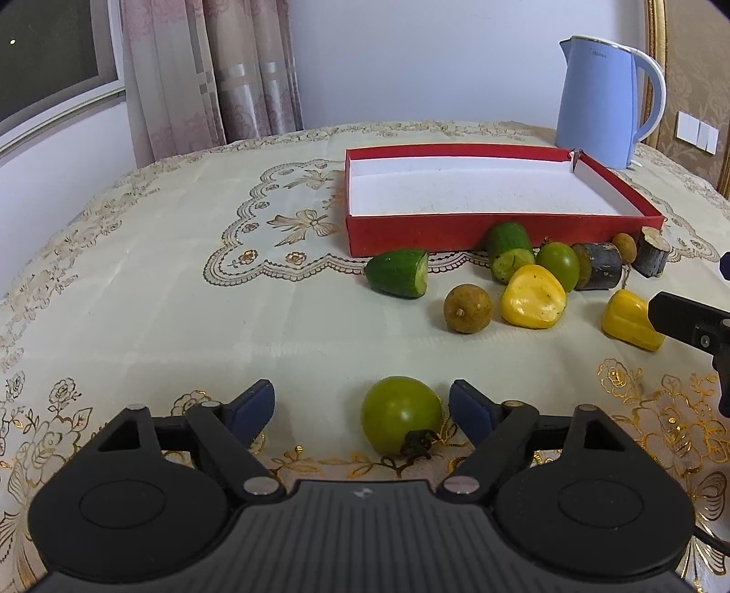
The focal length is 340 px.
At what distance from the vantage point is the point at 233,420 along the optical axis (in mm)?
104

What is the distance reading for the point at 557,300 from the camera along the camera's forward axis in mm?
188

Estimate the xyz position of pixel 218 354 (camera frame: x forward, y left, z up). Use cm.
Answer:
(19.7, 8.9, -3.2)

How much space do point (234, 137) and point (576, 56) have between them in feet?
2.962

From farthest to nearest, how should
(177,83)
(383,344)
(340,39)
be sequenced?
1. (340,39)
2. (177,83)
3. (383,344)

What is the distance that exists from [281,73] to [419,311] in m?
1.191

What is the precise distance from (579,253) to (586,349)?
2.93 inches

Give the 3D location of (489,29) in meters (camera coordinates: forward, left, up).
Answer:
(0.860, -0.452, 0.974)

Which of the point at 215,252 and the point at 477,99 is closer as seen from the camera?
the point at 215,252

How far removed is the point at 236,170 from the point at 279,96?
770mm

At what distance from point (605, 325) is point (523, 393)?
8.3 cm

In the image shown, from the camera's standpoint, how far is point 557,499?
0.050 metres

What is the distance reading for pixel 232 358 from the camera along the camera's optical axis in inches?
7.65

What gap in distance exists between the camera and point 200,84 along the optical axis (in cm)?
72.4

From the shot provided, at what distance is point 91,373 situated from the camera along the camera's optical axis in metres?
0.185

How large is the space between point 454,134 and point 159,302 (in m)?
0.541

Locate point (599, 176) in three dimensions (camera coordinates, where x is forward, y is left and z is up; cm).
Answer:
(33.6, -30.2, 16.1)

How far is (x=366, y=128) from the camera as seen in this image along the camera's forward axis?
23.29 inches

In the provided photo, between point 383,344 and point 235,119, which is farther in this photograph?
point 235,119

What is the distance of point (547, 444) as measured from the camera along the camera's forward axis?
85mm

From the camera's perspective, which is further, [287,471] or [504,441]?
[287,471]

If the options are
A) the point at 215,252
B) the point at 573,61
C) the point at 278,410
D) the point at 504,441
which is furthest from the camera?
the point at 573,61

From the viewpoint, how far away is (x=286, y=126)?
1.094 meters
